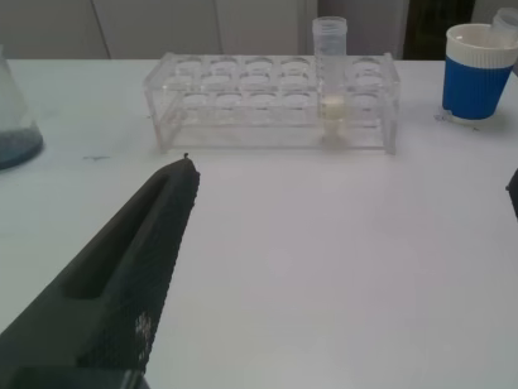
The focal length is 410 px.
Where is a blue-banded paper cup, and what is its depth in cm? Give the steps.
Pixel: (478, 65)
Opposite edges: (481, 119), (486, 24)
Apparent size = sqrt((486 - 481)^2 + (119 - 24)^2) = 95 px
True size: about 10.2 cm
Depth = focal length * true size / apparent size = 410 * 10.2 / 95 = 44.0 cm
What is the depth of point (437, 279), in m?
0.292
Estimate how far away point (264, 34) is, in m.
1.181
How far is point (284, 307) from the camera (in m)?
0.275
